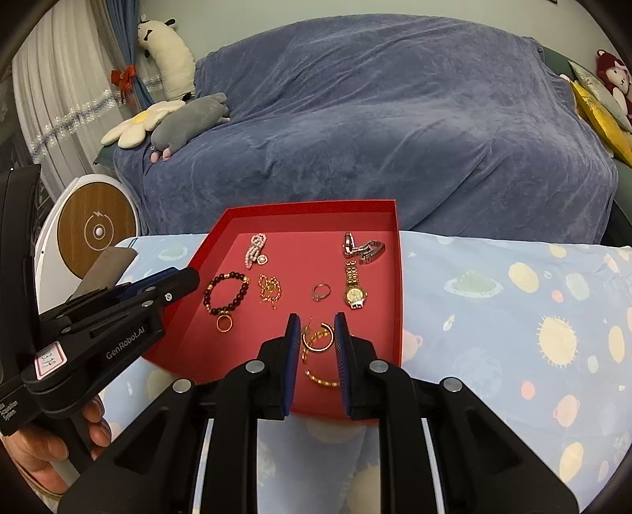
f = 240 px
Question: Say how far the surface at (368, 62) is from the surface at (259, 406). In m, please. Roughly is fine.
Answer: 1.13 m

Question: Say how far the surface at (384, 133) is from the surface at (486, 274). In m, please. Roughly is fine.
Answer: 0.53 m

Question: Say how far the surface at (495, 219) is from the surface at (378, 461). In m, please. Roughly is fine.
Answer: 0.73 m

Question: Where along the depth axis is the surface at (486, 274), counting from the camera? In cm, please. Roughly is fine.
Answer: 23 cm

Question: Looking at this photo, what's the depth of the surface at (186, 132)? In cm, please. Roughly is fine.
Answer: 88 cm

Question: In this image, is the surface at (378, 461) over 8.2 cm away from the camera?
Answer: Yes

